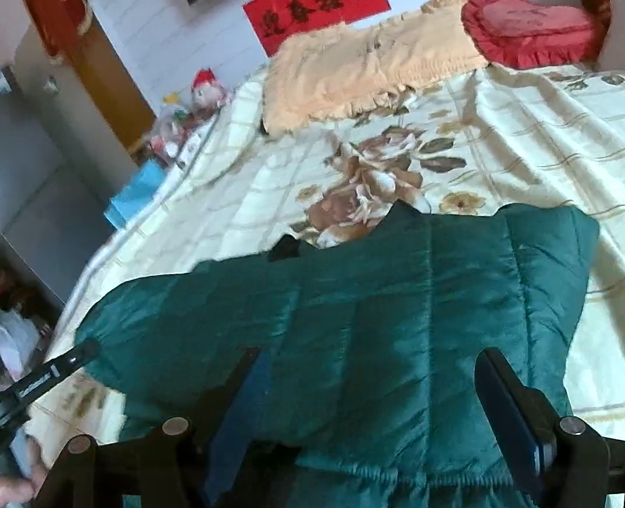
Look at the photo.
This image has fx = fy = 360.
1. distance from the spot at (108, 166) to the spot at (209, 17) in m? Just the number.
1.097
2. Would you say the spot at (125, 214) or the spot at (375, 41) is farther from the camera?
spot at (125, 214)
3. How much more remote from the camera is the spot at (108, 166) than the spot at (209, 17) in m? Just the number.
0.671
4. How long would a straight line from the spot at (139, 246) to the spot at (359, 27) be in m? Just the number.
0.973
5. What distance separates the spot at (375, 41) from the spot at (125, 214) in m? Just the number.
0.988
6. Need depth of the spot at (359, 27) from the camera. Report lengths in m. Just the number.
1.049
